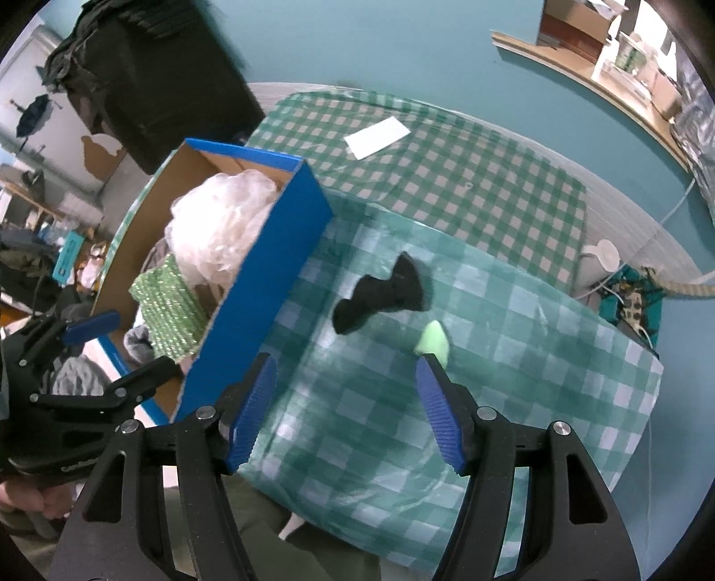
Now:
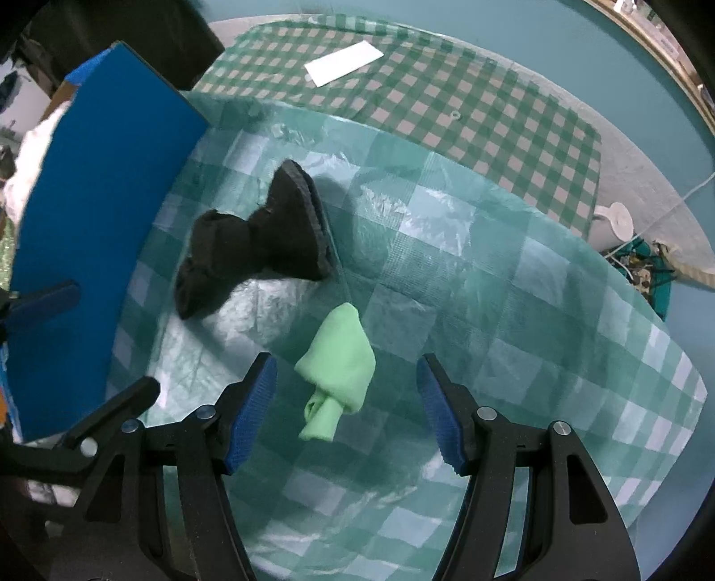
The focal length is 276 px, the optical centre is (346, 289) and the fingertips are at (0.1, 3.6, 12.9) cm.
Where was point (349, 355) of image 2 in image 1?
[438, 344]
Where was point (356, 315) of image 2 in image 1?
[440, 326]
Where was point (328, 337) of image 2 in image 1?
[428, 335]
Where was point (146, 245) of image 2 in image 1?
[293, 290]
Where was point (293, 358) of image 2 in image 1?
[409, 349]
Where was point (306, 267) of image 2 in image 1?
[415, 304]
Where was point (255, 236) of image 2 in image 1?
[395, 289]
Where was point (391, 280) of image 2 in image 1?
[452, 310]
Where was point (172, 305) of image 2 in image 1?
[327, 327]
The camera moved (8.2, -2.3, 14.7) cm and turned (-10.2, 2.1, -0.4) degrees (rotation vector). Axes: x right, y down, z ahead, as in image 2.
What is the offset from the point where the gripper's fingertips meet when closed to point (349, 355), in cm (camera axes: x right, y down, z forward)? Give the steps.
In image 1: (438, 344)
Lens distortion: too large to triangulate
Depth by eye ≈ 11.9 cm
Right of the camera = (x - centre x) × depth / focal length = (349 - 346) × 11.9 / 276 = 0.1 cm
Down from the camera = (y - centre y) × depth / focal length = (355 - 289) × 11.9 / 276 = 2.8 cm
From the fingertips = (right, down, depth) - fingertips = (0.1, 2.8, 11.9) - (0.1, 3.6, 12.9) = (0.0, -0.8, -1.0) cm
Between the fingers? yes
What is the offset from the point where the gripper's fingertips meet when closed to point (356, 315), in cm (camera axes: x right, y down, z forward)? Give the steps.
In image 1: (440, 326)
Lens distortion: too large to triangulate
Depth by eye ≈ 13.2 cm
Right of the camera = (x - centre x) × depth / focal length = (356 - 346) × 13.2 / 276 = 0.5 cm
Down from the camera = (y - centre y) × depth / focal length = (315 - 289) × 13.2 / 276 = 1.2 cm
From the fingertips = (right, down, depth) - fingertips = (0.5, 1.2, 13.2) - (0.1, 3.6, 12.9) = (0.4, -2.4, 0.3) cm
Between the fingers? no
